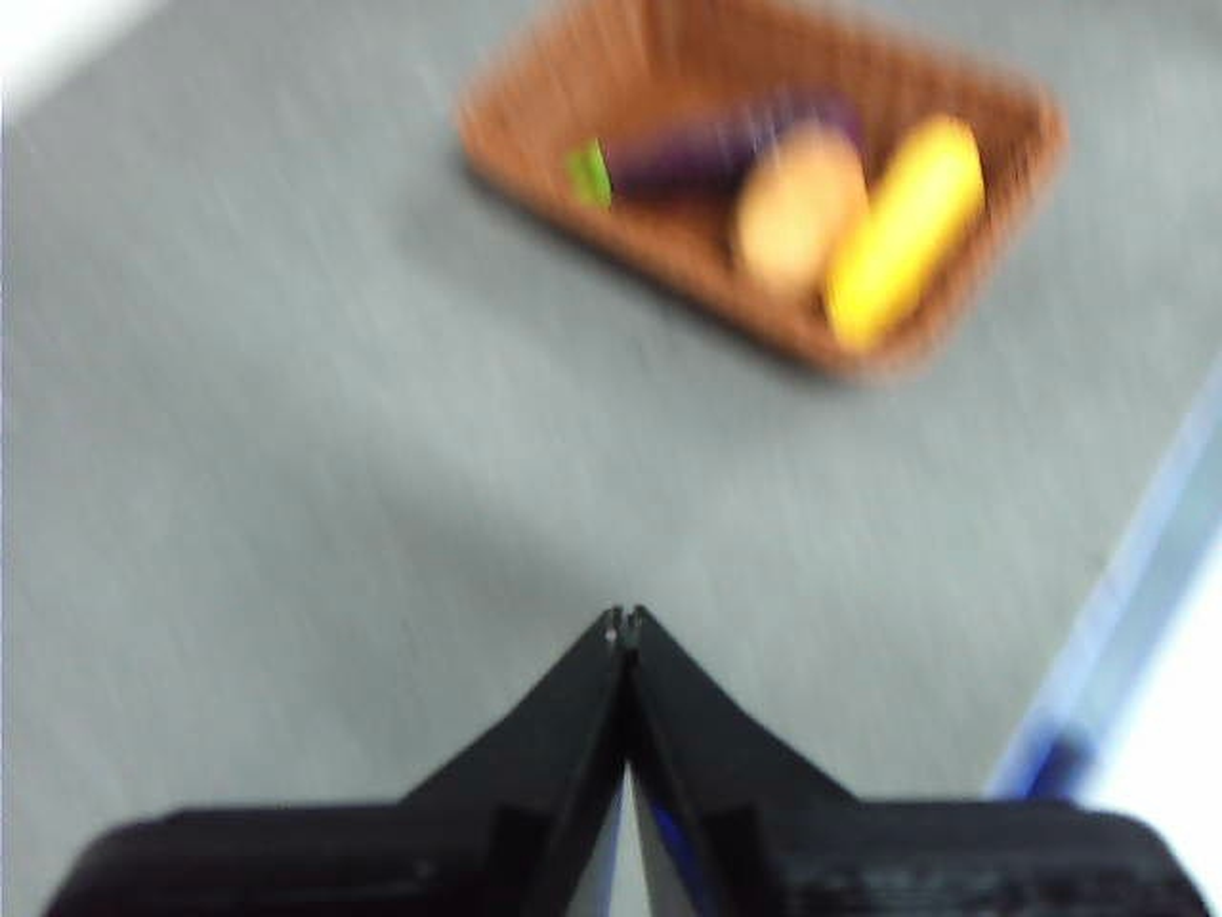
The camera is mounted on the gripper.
How wide does the hand have to open to take the corn cob at (x=907, y=226) in inches? Tell me briefly. Answer: My estimate is 1.9 inches.
Guess how far the eggplant at (x=716, y=144) is from the lens. Use inches. Tell me briefly. Answer: 19.5 inches from the camera.
